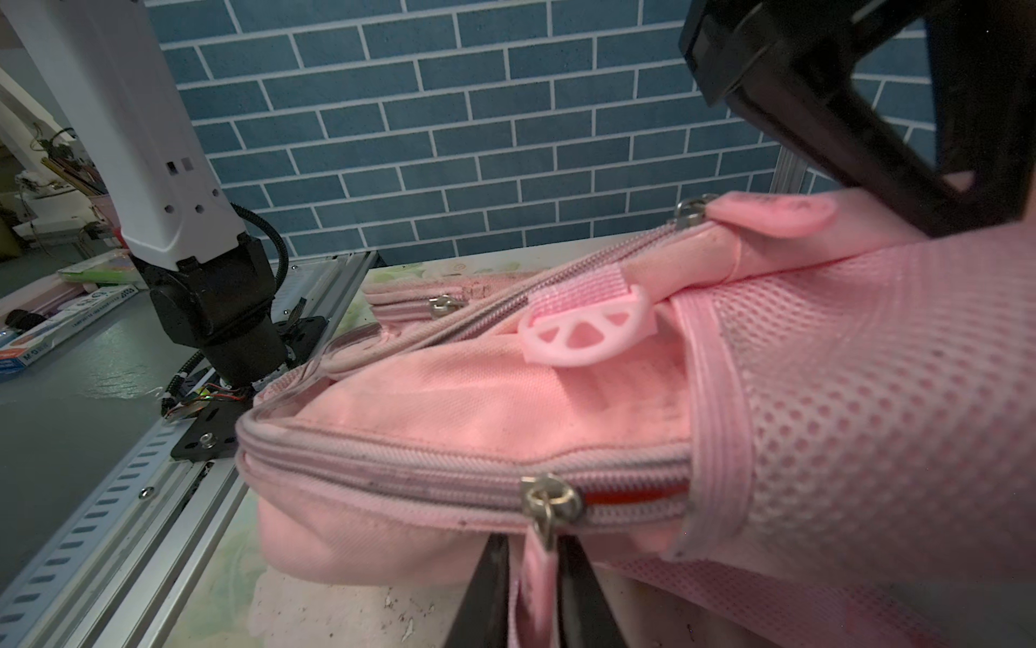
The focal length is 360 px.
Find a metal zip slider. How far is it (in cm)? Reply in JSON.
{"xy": [552, 503], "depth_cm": 8.1}
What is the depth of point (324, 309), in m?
0.509
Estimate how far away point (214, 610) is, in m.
0.233
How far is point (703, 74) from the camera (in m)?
0.127
